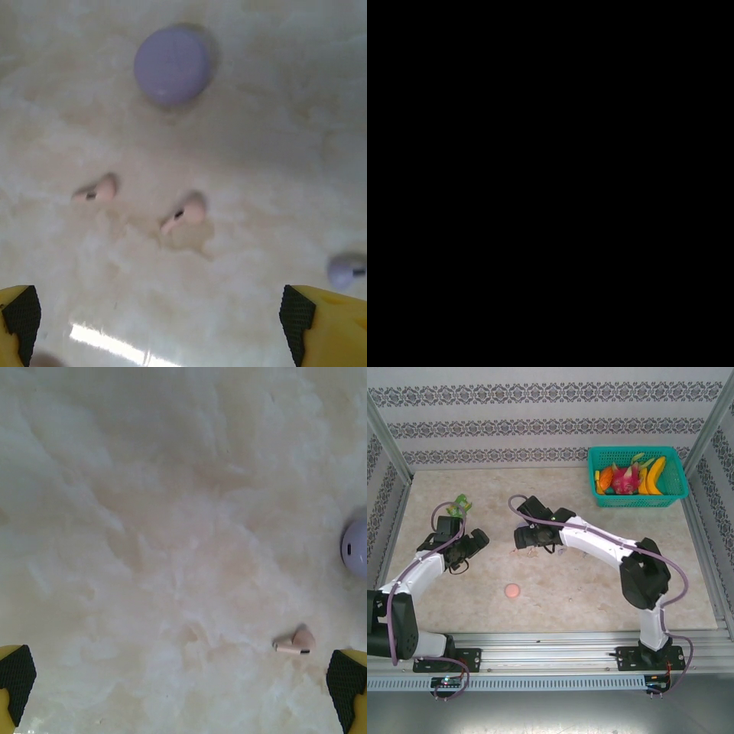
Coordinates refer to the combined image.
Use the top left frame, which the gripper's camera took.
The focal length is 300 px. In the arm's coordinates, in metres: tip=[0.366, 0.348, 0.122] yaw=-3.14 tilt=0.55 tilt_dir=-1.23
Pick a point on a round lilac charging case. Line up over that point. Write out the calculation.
Round lilac charging case: at (173, 65)
Spot straight below the gripper: (192, 250)
Error right in the image ≈ -0.011 m
Error up in the image ≈ 0.123 m
Image right, in the arm's axes = (cos(yaw), sin(yaw)) = (cos(-3.14), sin(-3.14)) = (-1.000, -0.002)
Image up, in the arm's axes = (-sin(yaw), cos(yaw)) = (0.002, -1.000)
Move = error right × image right + error up × image up = -0.011 × (-1.000, -0.002) + 0.123 × (0.002, -1.000) = (0.011, -0.123) m
Target = tip + move = (0.366, 0.348) + (0.011, -0.123) = (0.377, 0.225) m
Length of the move = √(0.011² + (-0.123)²) = 0.123 m
Already lined up (within 0.02 m)? 0.123 ≥ 0.02, so no
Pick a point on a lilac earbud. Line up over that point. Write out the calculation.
Lilac earbud: at (352, 270)
Spot straight below the gripper: (192, 250)
Error right in the image ≈ 0.094 m
Error up in the image ≈ -0.008 m
Image right, in the arm's axes = (cos(yaw), sin(yaw)) = (cos(-3.14), sin(-3.14)) = (-1.000, -0.002)
Image up, in the arm's axes = (-sin(yaw), cos(yaw)) = (0.002, -1.000)
Move = error right × image right + error up × image up = 0.094 × (-1.000, -0.002) + (-0.008) × (0.002, -1.000) = (-0.094, 0.008) m
Target = tip + move = (0.366, 0.348) + (-0.094, 0.008) = (0.272, 0.356) m
Length of the move = √((-0.094)² + 0.008²) = 0.094 m
Already lined up (within 0.02 m)? 0.094 ≥ 0.02, so no
